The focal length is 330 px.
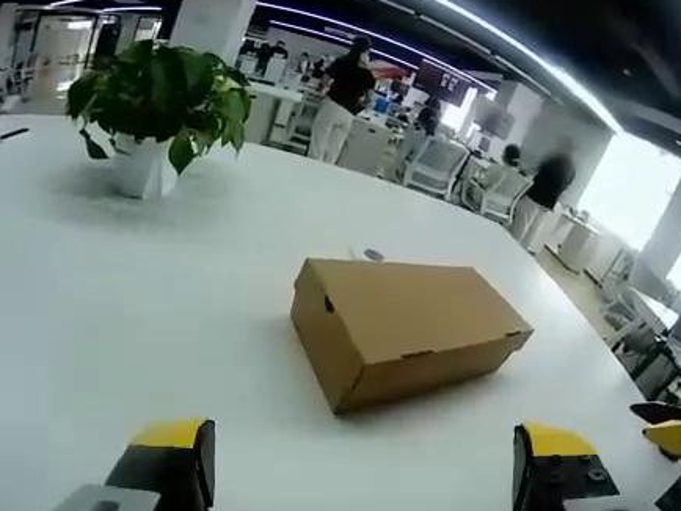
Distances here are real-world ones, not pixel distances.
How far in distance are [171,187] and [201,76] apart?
25.2cm

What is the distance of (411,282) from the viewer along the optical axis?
1.335 ft

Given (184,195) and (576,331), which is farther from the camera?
(576,331)

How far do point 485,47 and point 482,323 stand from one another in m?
5.330

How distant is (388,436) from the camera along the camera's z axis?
307 millimetres

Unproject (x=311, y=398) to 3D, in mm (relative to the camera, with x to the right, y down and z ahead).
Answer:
(-32, 150, 324)

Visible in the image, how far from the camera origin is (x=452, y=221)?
1.030m

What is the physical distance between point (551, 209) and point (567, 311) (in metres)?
2.633

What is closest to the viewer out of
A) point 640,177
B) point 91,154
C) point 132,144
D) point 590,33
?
point 132,144

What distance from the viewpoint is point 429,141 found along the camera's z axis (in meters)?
2.581

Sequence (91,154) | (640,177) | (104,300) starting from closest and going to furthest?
(104,300) → (91,154) → (640,177)

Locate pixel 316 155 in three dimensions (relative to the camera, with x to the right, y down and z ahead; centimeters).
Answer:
(-22.0, -87.0, 280.0)

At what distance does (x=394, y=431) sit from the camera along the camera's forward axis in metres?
0.314

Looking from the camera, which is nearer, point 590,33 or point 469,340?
point 469,340

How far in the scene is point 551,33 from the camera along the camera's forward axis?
2.748 metres

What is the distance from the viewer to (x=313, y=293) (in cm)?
36.0

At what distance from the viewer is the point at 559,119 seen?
4.386 meters

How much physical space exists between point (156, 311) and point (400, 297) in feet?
0.963

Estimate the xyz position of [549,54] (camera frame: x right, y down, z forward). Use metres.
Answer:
(2.674, -2.732, 3.102)

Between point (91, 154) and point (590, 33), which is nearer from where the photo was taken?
point (91, 154)

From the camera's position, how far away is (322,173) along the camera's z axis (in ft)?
3.272

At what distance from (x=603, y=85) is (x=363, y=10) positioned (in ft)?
13.606

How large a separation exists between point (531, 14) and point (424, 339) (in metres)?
4.292
